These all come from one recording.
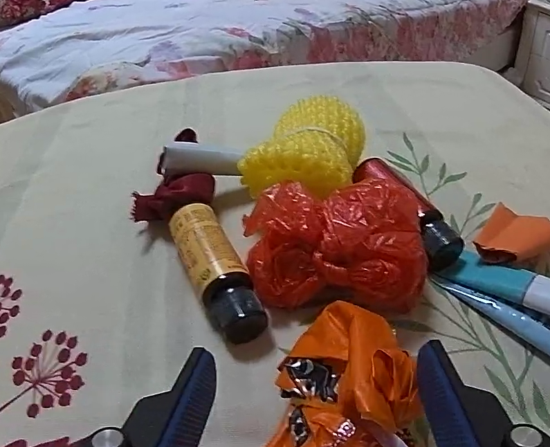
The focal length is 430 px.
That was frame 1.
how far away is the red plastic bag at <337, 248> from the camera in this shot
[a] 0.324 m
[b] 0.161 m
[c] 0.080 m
b
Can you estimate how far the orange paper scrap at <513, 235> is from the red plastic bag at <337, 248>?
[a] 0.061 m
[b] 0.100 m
b
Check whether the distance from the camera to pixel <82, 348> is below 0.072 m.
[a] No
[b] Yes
a
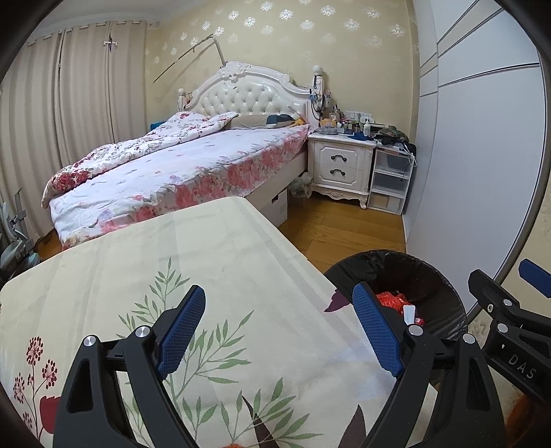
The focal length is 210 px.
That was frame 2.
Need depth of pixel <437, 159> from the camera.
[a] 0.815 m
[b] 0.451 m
a
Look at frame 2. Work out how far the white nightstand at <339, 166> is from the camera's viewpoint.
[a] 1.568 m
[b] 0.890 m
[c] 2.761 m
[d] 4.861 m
a
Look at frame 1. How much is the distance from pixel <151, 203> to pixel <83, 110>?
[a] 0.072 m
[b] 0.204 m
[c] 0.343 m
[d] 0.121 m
b
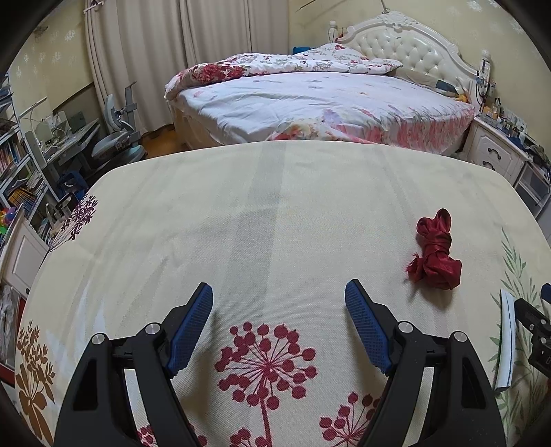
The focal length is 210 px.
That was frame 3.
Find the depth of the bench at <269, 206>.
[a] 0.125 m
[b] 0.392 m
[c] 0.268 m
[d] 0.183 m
d
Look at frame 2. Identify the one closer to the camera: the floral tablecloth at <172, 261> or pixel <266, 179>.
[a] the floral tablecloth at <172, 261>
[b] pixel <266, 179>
a
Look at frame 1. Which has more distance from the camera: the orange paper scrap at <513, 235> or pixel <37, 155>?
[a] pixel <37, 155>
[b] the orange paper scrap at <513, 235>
a
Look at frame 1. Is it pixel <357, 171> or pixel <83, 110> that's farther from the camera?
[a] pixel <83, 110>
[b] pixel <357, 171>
a
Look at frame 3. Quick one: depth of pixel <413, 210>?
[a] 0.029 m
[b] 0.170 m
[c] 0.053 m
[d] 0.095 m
b
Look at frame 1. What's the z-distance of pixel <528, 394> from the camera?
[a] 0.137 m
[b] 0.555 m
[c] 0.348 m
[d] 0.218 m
a
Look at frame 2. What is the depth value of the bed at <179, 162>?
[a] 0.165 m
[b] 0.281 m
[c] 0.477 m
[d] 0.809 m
d
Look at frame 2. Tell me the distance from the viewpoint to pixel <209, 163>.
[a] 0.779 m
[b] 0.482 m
a
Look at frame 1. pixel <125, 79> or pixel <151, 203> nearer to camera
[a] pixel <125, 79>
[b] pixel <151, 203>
b
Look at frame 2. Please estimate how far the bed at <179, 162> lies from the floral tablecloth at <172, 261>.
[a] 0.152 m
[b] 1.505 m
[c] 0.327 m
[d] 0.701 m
d
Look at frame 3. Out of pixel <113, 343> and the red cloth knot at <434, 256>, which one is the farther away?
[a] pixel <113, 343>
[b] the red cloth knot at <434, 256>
b
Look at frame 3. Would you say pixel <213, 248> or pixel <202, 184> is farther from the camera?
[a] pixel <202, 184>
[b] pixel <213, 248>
a
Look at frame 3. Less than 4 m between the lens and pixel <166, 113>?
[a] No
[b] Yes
b
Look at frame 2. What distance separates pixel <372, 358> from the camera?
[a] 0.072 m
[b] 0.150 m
b
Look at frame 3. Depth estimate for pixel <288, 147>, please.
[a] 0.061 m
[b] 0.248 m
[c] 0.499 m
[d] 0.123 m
b
